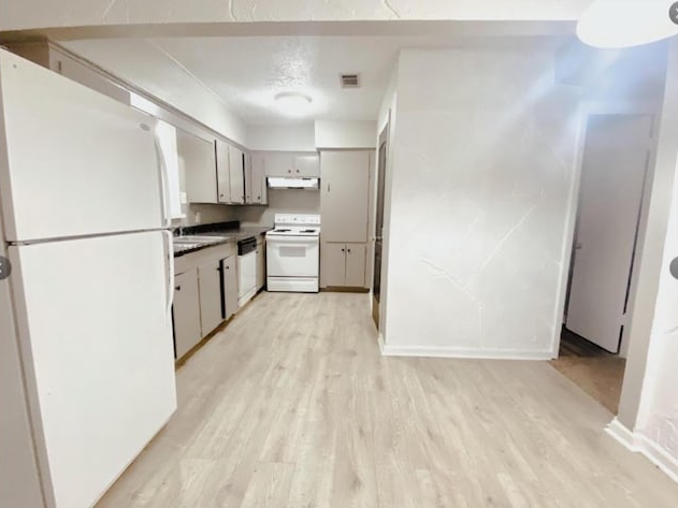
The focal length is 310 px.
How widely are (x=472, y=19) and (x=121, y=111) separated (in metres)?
1.65

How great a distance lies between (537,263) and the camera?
8.25 ft

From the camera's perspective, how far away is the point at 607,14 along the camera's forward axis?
45.2 inches

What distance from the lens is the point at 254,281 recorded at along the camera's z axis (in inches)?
164

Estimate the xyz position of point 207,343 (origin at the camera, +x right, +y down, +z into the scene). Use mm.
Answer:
(-1224, 834, 2882)

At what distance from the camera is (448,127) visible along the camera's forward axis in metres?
2.38

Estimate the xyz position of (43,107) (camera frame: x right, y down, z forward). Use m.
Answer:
(-0.97, -0.48, 1.01)

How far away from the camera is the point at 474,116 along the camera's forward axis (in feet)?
7.74

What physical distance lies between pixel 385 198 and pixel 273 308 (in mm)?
2005

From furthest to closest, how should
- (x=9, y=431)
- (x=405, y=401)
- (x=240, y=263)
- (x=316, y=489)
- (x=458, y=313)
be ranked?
(x=240, y=263), (x=458, y=313), (x=405, y=401), (x=316, y=489), (x=9, y=431)

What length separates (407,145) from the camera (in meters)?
2.40

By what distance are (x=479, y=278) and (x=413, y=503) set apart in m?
1.73

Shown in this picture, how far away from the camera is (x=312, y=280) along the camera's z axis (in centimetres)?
459

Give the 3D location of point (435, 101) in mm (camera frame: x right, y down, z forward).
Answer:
(743, -1170, 2353)

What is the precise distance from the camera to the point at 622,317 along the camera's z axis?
268 cm

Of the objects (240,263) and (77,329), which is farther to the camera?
(240,263)

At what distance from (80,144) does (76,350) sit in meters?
0.76

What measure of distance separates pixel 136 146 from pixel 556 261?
9.75 feet

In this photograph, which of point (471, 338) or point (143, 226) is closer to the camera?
point (143, 226)

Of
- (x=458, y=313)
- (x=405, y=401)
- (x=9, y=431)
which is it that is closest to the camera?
(x=9, y=431)

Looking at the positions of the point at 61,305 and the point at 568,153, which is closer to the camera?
the point at 61,305

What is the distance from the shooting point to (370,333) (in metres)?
3.17

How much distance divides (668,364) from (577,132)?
1.73m
